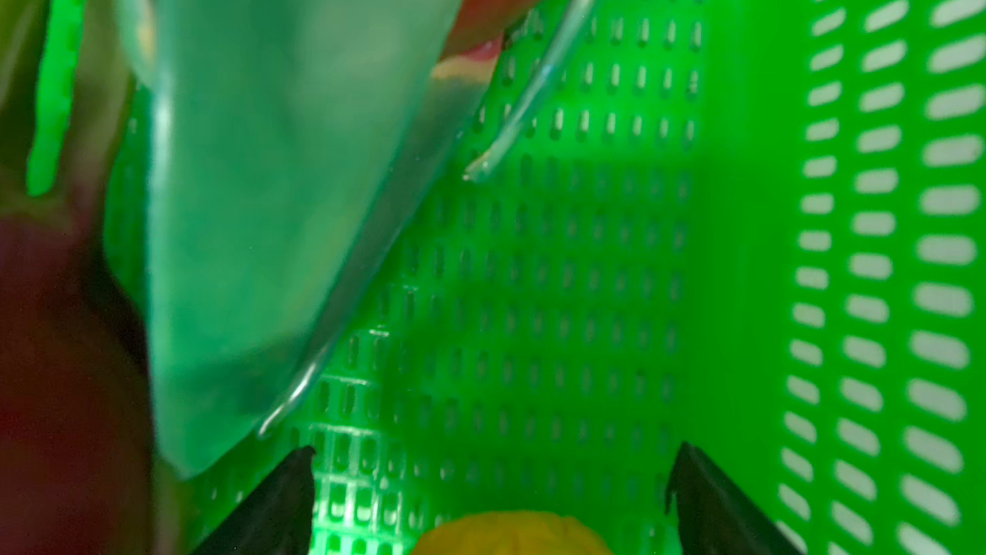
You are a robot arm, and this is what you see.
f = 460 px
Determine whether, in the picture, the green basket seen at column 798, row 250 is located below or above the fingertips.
The green basket seen at column 798, row 250 appears above the fingertips in the picture.
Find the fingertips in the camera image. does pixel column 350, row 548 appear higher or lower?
In the camera image, pixel column 350, row 548 appears lower than the fingertips.
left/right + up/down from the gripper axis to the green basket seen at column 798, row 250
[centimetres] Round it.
Shift 7 cm right and 4 cm up.
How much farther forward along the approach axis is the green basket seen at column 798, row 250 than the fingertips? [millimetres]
22 mm in the pointing direction.
